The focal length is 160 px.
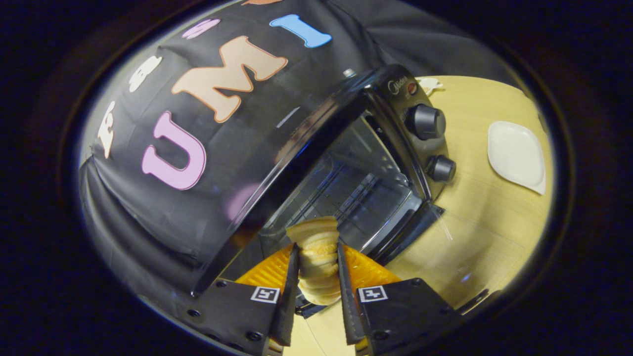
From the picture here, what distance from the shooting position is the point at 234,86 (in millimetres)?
401

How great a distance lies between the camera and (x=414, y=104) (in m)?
0.104

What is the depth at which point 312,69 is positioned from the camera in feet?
1.552

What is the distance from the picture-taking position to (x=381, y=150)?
16.0 cm

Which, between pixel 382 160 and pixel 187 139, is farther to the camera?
pixel 187 139

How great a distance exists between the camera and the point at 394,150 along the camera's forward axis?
0.136 metres

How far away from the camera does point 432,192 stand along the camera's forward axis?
16.9 cm

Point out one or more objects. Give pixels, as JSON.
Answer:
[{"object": "toaster oven", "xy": [375, 163]}]

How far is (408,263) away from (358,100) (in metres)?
0.221

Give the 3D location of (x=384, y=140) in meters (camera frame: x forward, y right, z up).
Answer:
(0.132, 0.058, 0.046)

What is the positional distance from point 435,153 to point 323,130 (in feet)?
0.429

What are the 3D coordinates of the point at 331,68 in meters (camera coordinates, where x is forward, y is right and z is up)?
(0.494, 0.045, 0.540)

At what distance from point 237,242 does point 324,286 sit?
0.265 ft

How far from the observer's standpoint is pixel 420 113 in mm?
102

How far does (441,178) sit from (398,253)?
130 mm

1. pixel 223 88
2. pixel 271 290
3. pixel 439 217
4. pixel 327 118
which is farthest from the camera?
pixel 223 88

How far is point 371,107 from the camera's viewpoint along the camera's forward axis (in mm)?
102

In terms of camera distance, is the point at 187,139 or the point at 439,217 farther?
the point at 187,139
